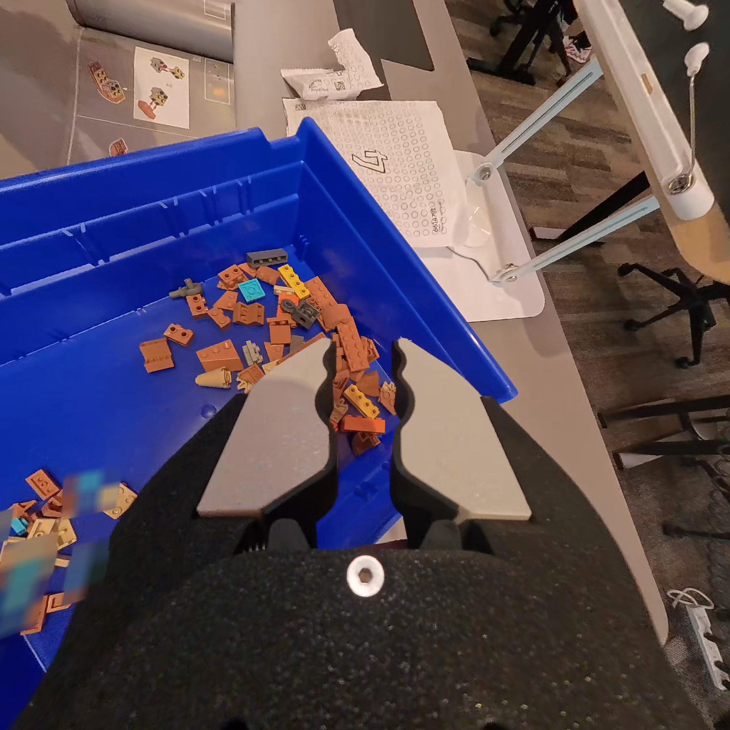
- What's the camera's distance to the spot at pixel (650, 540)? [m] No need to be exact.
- 1.34 meters
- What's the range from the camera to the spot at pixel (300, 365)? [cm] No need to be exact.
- 11 centimeters
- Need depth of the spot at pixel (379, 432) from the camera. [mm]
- 234 millimeters
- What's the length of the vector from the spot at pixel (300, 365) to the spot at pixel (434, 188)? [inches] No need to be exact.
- 11 inches
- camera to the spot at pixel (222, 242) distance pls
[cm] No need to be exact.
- 22 centimeters
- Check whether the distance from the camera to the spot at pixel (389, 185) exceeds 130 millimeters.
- yes
